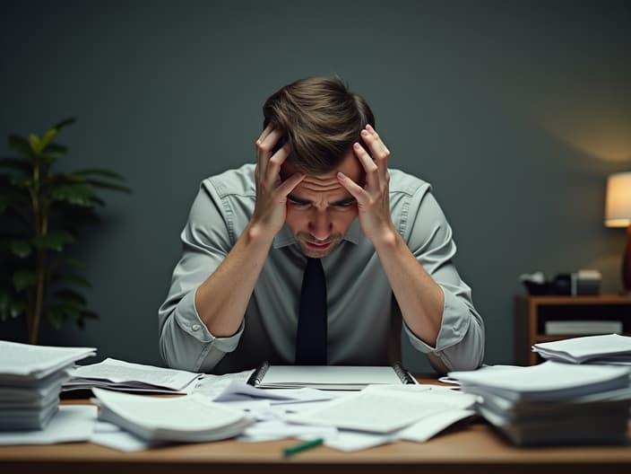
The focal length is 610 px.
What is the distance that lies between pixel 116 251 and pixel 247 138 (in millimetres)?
900

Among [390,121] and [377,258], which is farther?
[390,121]

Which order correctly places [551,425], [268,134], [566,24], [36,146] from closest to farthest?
1. [551,425]
2. [268,134]
3. [36,146]
4. [566,24]

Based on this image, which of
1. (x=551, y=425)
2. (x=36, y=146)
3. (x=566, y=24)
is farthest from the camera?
(x=566, y=24)

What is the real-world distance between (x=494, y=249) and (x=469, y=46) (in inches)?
42.9

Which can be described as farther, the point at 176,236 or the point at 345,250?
the point at 176,236

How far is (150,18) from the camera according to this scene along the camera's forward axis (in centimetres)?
322

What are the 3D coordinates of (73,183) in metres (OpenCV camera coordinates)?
(-1.17, -0.26, 2.96)

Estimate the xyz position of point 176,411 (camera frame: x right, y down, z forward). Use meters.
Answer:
(-0.18, 0.22, 0.79)

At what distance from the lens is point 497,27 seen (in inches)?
129

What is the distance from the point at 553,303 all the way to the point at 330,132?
6.84 ft

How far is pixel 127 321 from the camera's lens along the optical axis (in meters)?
3.19

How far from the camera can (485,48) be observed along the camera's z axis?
328 centimetres

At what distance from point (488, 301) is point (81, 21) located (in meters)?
2.59

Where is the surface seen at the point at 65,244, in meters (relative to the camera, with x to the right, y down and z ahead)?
(-1.28, 0.04, 3.15)

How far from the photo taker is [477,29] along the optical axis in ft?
10.7

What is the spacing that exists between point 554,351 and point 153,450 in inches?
28.6

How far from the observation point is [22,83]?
3213 millimetres

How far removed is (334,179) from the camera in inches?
50.4

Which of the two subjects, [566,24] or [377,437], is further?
[566,24]

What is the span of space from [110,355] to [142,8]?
5.96ft

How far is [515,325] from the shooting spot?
3.23 metres

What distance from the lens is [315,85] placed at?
1354 millimetres
